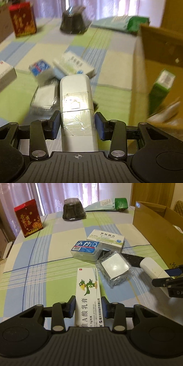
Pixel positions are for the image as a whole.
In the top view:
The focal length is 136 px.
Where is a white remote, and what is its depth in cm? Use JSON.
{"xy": [76, 99], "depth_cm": 14.1}
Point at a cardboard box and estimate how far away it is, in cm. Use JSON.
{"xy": [168, 58], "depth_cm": 38.5}
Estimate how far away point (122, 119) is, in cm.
28.6
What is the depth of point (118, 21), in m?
0.566
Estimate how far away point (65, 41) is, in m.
0.530
